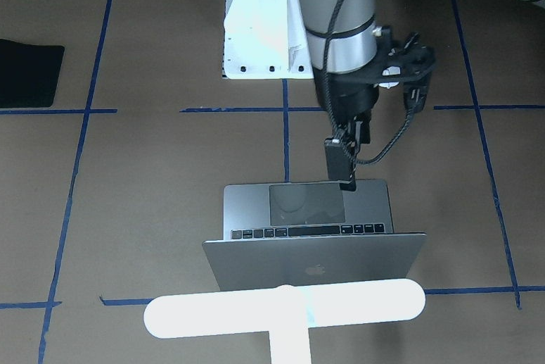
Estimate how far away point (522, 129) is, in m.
1.008
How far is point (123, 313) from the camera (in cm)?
80.8
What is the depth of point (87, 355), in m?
0.781
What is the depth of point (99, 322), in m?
0.808
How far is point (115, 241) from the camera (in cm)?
86.3
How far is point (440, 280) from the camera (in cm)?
85.8
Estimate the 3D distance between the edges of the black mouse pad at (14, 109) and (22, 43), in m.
0.163
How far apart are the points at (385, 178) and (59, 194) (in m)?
0.610
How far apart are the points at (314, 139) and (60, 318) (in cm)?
55.9
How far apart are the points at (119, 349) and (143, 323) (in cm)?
36.8
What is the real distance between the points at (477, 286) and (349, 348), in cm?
25.4
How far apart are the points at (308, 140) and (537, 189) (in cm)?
46.0
